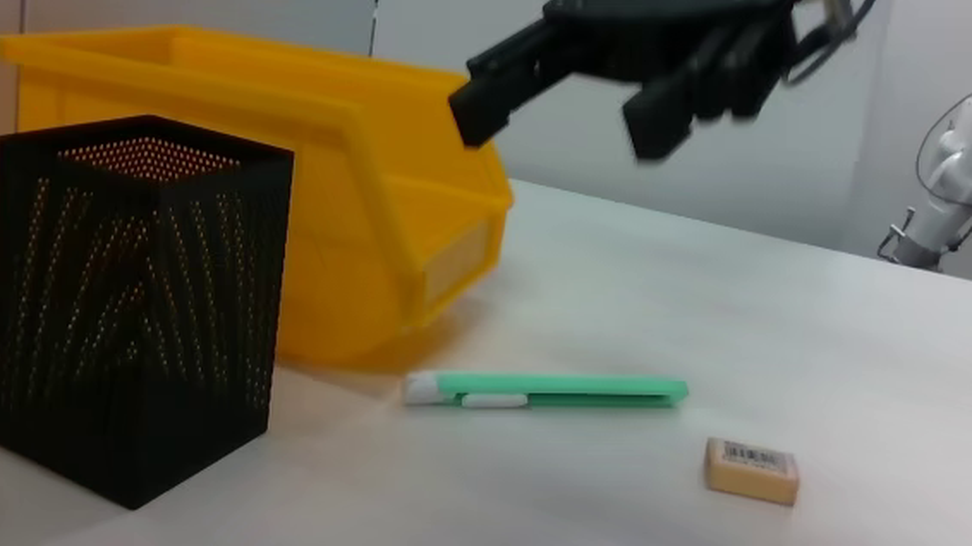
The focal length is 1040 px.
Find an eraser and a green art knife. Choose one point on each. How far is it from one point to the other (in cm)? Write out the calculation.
Eraser: at (753, 469), depth: about 39.0 cm
Green art knife: at (546, 388), depth: about 43.9 cm
Offset in the image plane: about 7.2 cm
Depth offset = 43.9 - 39.0 = 4.9 cm
Straight-line distance = sqrt(offset in the image plane^2 + depth offset^2) = sqrt(7.2^2 + 4.9^2) = 8.7 cm
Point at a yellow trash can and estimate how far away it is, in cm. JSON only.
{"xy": [323, 220], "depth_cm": 43.9}
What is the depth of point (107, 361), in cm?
33.7
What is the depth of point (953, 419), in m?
0.487
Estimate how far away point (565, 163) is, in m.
0.868
